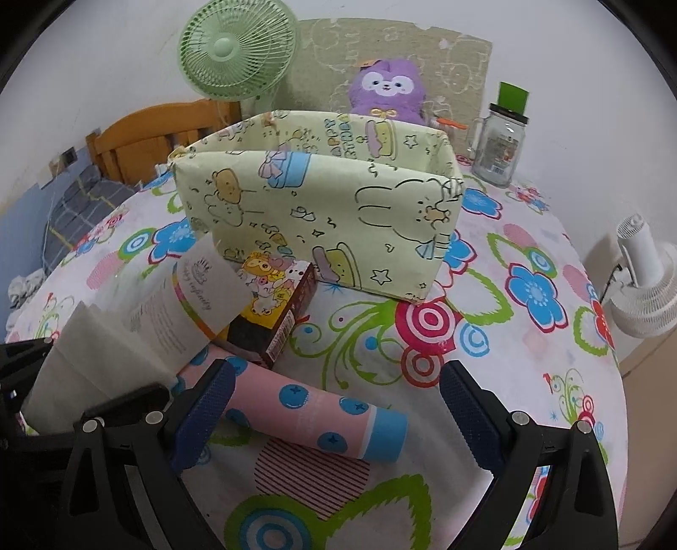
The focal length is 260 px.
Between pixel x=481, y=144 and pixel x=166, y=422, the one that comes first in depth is pixel x=166, y=422.
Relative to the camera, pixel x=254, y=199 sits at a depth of 5.8 in.
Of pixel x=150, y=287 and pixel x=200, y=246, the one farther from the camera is pixel x=150, y=287.
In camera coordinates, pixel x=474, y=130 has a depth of 16.3 in.
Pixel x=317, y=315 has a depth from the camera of 7.1 in.
